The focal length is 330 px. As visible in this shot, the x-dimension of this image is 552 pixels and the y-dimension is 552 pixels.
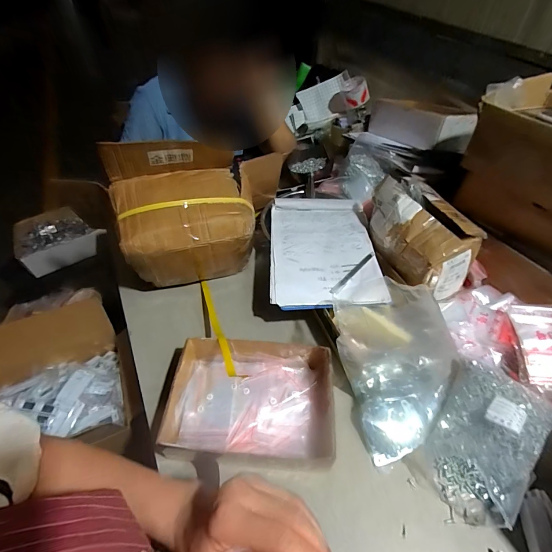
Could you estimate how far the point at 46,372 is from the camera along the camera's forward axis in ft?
2.578

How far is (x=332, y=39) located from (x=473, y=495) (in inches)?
53.72

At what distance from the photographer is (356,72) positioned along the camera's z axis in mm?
1141

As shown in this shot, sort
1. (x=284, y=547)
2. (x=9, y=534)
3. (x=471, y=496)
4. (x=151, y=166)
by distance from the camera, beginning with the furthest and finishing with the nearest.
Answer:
(x=151, y=166) > (x=471, y=496) > (x=284, y=547) > (x=9, y=534)

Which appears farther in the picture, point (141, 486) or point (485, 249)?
point (485, 249)

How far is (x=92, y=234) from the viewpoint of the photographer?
1053 millimetres

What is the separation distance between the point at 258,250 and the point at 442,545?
611 mm

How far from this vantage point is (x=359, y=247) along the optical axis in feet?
2.289

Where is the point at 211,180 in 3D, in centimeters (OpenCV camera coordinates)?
(-12.6, -18.6, 64.5)

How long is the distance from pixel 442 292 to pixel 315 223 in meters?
0.296

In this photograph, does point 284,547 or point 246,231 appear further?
point 246,231

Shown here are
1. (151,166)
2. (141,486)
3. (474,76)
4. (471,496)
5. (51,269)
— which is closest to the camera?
(141,486)

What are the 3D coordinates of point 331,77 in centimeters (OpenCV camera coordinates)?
(19.8, -70.6, 118.5)

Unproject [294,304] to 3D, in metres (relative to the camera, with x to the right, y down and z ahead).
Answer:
(0.034, 0.051, 0.602)

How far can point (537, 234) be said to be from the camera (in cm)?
61.7

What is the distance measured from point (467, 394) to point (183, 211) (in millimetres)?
556

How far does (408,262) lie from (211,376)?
41.8 centimetres

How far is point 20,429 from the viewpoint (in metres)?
0.290

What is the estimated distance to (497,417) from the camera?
1.526 feet

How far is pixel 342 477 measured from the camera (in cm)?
48.5

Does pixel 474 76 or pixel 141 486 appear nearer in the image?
pixel 141 486

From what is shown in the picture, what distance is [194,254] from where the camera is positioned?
61.3 centimetres

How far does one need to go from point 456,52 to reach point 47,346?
1.279m
